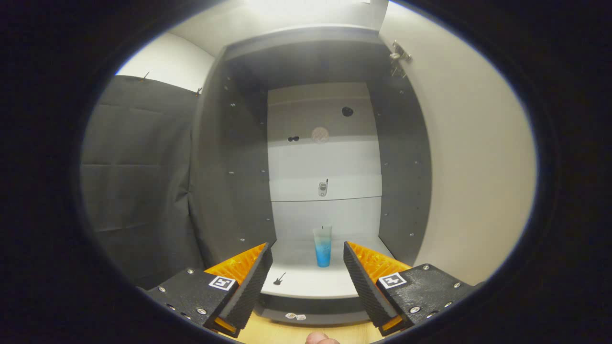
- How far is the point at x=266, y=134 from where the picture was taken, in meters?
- It's 0.470 meters away.
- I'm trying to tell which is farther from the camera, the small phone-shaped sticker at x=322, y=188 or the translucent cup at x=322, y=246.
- The small phone-shaped sticker is the farther one.
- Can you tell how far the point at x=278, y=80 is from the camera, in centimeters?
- I'd say 41.8 centimeters.
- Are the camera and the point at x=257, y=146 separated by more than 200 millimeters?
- Yes.
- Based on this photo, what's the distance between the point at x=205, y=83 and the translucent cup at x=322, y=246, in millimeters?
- Roughly 460 millimeters.
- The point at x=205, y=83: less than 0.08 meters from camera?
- No.
